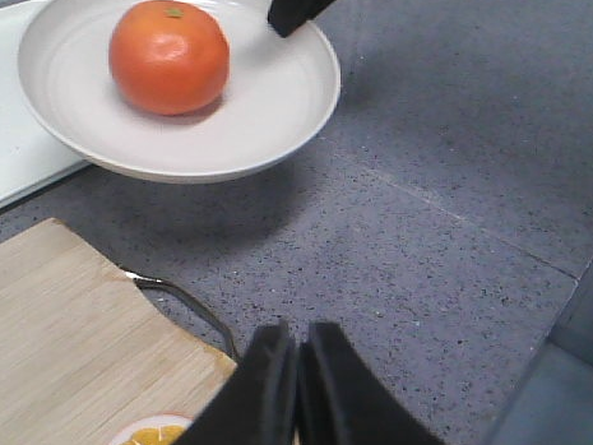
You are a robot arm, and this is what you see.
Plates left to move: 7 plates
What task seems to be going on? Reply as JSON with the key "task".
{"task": "moving a plate with a round red-orange object on it"}

What's the depth to the spot at pixel (272, 109), in mm?
407 mm.

How far is the point at (267, 72) away from the spot at pixel (272, 109), in mm?
37 mm.

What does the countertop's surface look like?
The countertop is dark grey with fine speckles.

If you stretched a string from the point at (126, 443) straight to the point at (351, 107), how long would it be, in mm?
367 mm.

If I drew a straight line from the point at (156, 72) to the point at (282, 190), how long would it be, in mm?
153 mm.

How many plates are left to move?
There are 7 plates left to move.

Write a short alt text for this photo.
A round red-orange object sits on a white plate above a speckled grey counter, near a wooden board.

